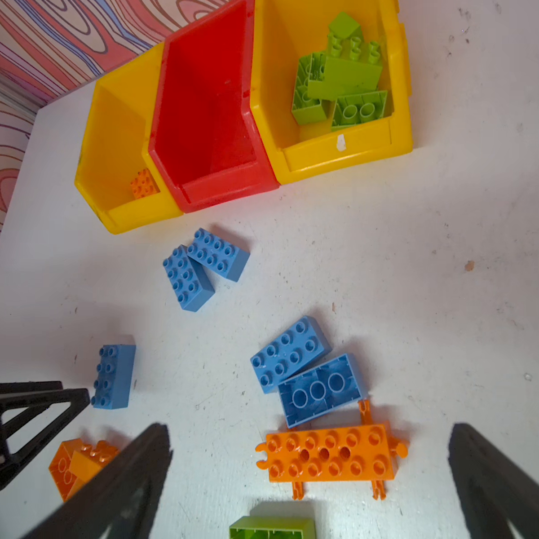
The end yellow bin located at [114, 152], as compared with the pronged orange lego located at [351, 453], is found further to the left in the image.
Since the end yellow bin located at [114, 152] won't move, the blue lego located at [329, 386] must go to the left in the image to meet it.
Pushing the pronged orange lego located at [351, 453] to the end yellow bin located at [114, 152] moves it, in depth from the camera, farther
